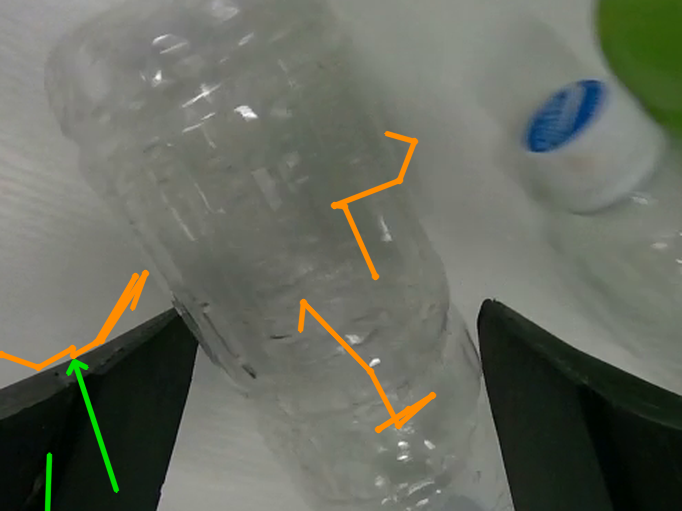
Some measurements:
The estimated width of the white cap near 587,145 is 35 millimeters.
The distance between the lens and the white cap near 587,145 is 137 millimeters.
